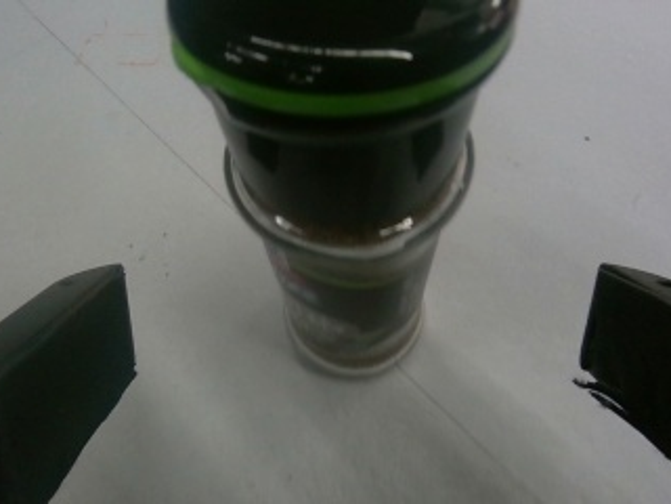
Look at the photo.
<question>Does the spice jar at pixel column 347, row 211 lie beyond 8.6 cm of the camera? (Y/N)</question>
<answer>N</answer>
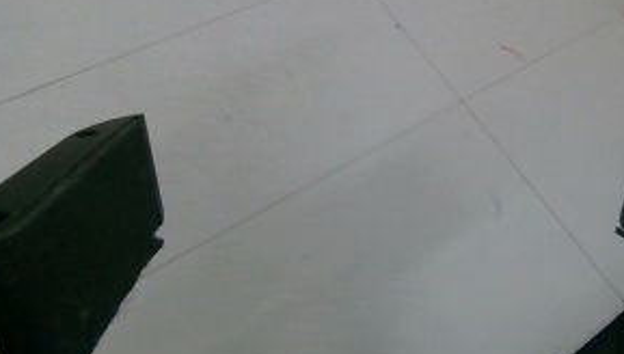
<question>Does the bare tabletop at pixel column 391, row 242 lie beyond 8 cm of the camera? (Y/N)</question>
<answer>Y</answer>
